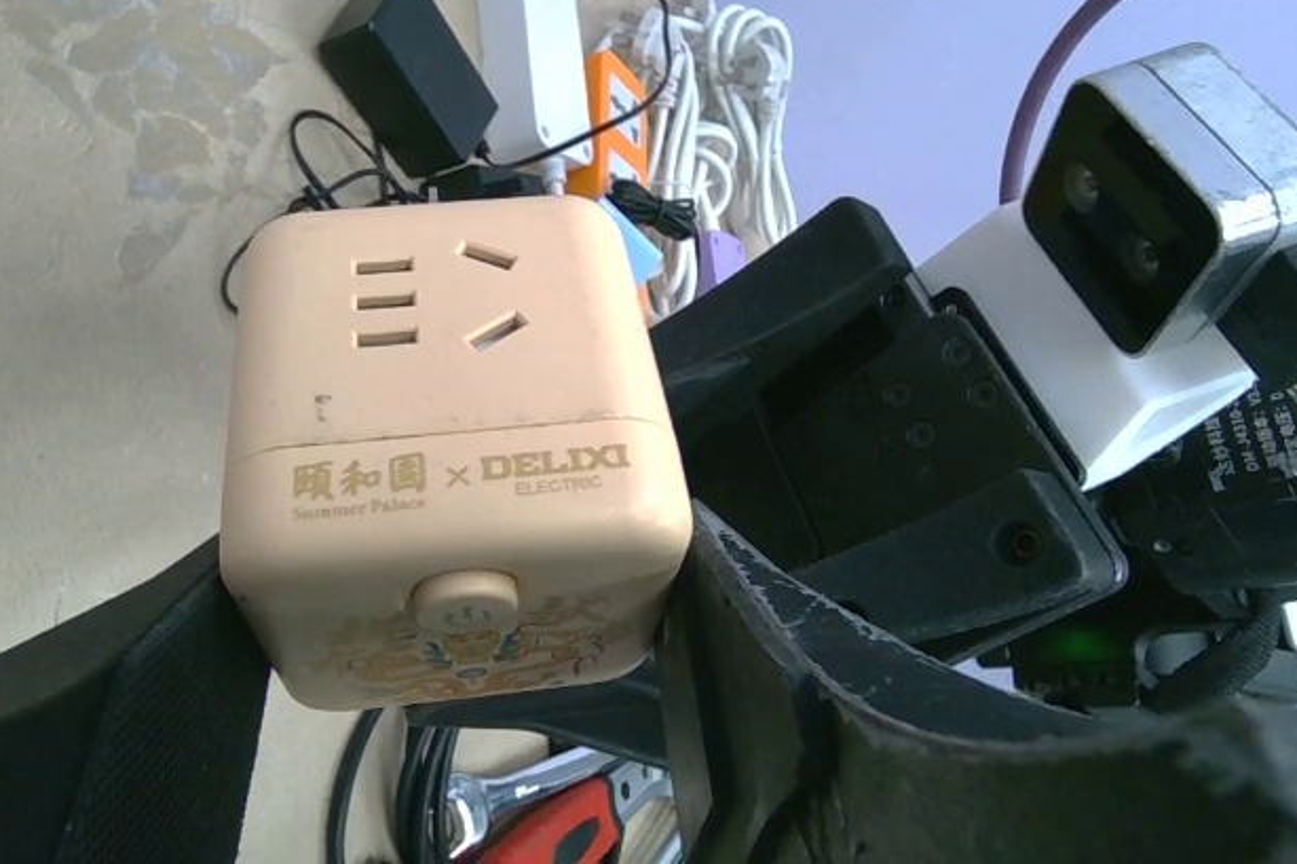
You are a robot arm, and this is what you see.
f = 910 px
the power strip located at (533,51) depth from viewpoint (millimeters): 442
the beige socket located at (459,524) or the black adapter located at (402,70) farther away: black adapter
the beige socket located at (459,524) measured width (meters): 0.05
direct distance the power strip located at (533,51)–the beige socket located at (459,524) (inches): 15
